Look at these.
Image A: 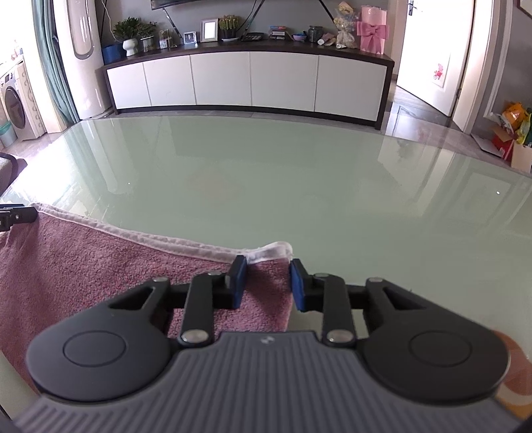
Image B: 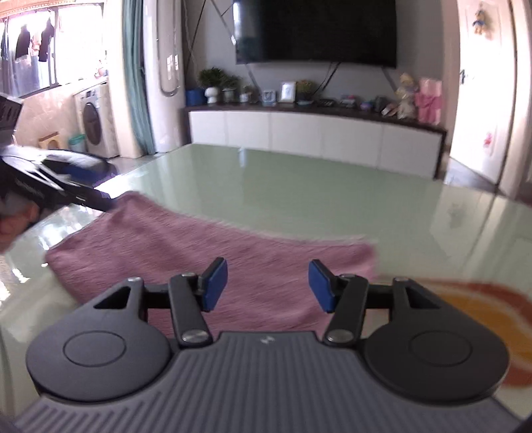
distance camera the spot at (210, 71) 76.8 inches
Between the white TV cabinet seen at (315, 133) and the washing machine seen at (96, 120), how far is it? 91.6 inches
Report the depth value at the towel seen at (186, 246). 10.4 inches
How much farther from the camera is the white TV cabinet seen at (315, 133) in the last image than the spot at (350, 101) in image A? 10.7 inches
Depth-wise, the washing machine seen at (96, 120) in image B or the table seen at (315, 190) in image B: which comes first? the table
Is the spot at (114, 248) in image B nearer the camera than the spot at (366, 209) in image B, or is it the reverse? the spot at (114, 248) in image B
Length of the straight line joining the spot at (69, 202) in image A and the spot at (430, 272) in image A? 13.6 inches
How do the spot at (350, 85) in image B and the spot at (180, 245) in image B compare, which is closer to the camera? the spot at (180, 245) in image B
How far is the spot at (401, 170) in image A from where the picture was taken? 9.4 inches
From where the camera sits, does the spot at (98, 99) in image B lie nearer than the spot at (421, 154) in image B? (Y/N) N
